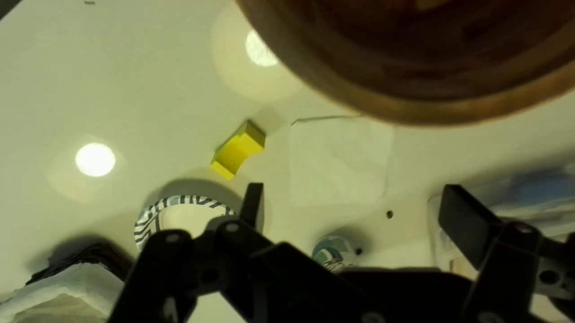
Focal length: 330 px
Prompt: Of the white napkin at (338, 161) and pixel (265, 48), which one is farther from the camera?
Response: white napkin at (338, 161)

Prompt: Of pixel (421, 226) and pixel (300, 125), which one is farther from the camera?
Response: pixel (421, 226)

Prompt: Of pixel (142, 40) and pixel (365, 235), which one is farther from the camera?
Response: pixel (365, 235)

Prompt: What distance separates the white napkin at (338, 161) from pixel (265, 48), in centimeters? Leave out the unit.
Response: 16.2

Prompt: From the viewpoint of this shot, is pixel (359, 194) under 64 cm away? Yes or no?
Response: yes

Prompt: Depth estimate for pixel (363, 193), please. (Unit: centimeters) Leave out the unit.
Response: 43.6

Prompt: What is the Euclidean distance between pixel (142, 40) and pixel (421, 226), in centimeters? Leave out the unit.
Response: 42.3

